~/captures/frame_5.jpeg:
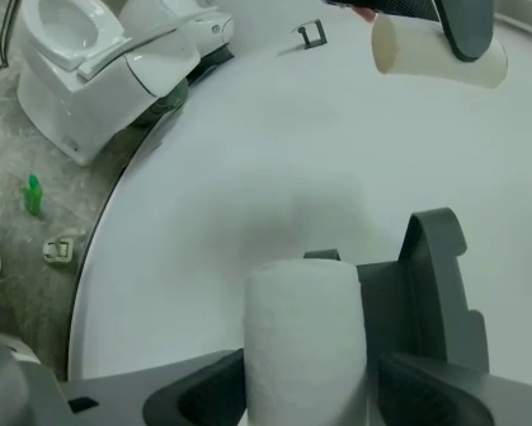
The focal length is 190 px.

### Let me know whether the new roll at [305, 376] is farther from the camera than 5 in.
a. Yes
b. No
b.

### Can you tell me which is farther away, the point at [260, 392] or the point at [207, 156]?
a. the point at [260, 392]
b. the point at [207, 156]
b.

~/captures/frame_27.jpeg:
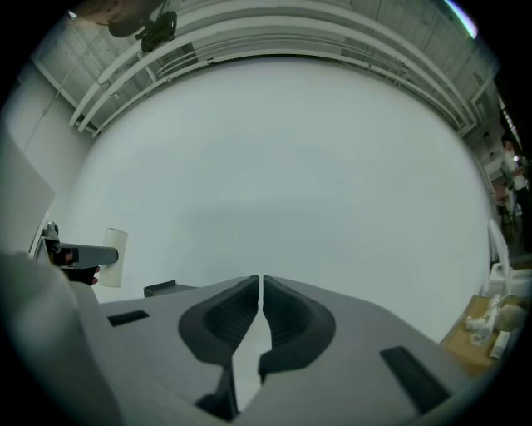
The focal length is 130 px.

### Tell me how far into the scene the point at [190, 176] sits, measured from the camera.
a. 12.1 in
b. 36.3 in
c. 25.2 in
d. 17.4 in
a.

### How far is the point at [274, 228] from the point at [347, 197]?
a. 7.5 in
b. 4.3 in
a.

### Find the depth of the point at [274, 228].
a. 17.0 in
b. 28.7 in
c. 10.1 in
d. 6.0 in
c.

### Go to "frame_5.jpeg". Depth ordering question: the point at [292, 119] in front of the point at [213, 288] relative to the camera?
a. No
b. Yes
a.

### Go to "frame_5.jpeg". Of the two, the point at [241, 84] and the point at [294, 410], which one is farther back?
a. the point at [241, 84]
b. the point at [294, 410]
a.

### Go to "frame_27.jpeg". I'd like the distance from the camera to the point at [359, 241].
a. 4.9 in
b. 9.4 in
b.

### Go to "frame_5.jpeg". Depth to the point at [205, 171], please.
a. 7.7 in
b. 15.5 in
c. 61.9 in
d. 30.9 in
b.

